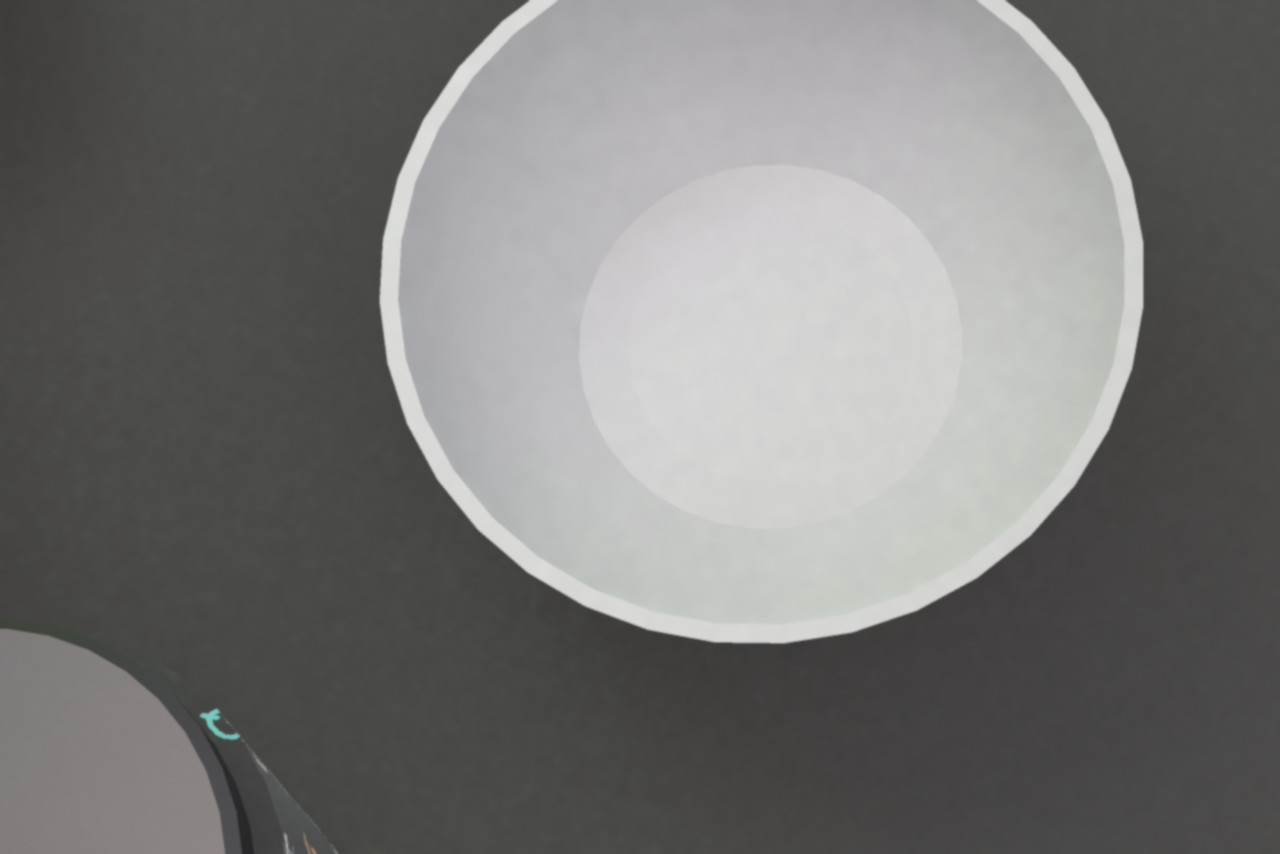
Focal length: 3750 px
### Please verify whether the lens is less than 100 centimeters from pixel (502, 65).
yes

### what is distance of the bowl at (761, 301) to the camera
Around 65.3 centimeters.

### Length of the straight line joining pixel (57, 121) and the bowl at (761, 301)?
Best guess: 13.3 centimeters.

